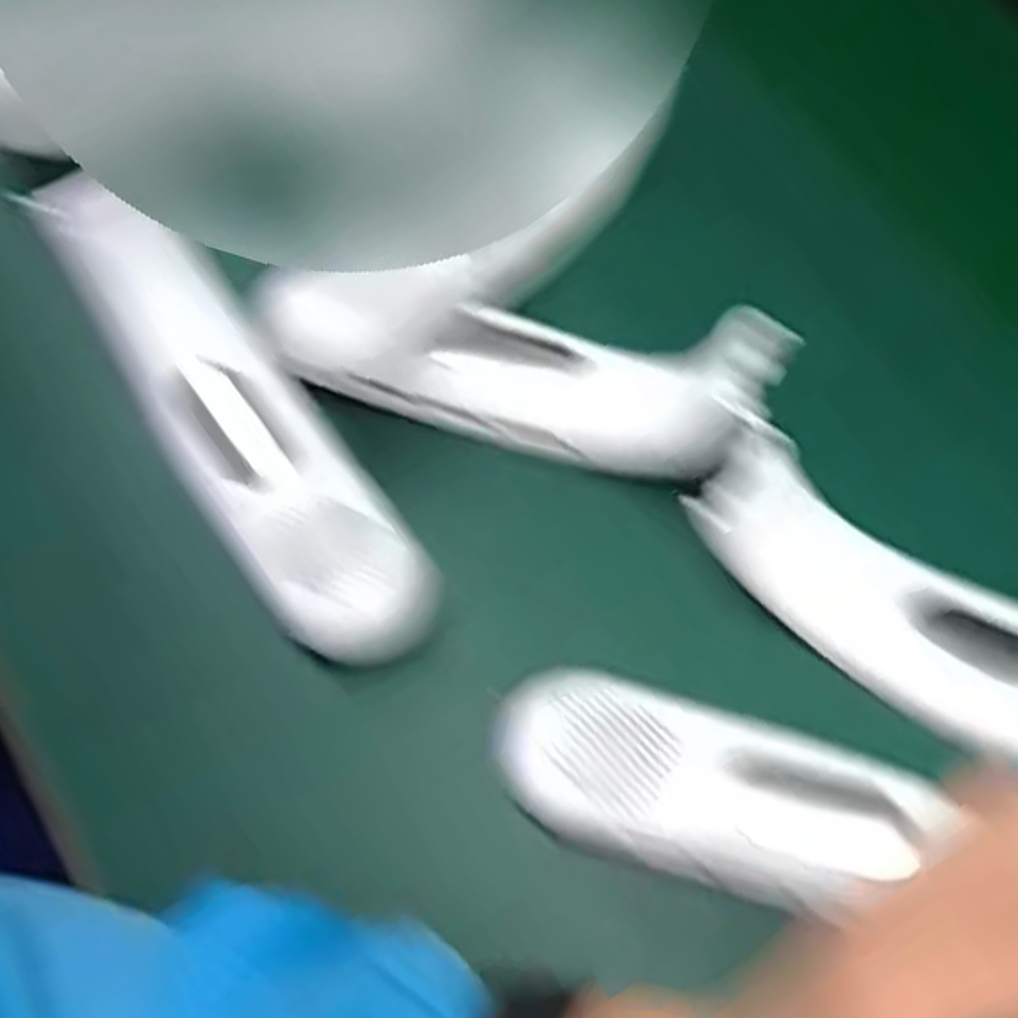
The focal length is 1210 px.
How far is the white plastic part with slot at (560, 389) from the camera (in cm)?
43.4
